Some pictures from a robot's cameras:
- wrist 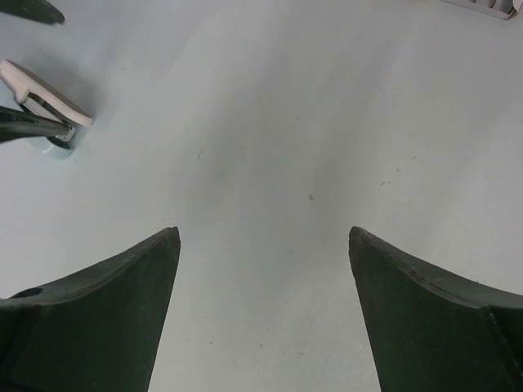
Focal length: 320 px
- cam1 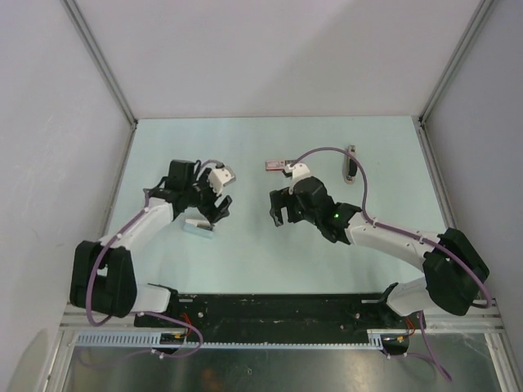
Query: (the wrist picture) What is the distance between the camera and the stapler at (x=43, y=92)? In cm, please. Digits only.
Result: 29.9
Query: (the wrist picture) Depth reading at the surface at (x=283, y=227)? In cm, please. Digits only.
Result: 25.9
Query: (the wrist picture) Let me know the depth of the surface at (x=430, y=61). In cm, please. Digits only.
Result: 24.7
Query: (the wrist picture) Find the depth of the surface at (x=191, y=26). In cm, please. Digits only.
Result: 29.1
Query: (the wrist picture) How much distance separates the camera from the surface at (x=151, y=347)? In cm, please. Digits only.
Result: 11.6
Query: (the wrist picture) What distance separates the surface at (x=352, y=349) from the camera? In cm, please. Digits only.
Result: 24.2
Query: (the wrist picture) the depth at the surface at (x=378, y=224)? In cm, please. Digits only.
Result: 24.5
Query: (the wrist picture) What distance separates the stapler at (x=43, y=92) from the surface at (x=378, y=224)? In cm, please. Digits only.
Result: 32.5
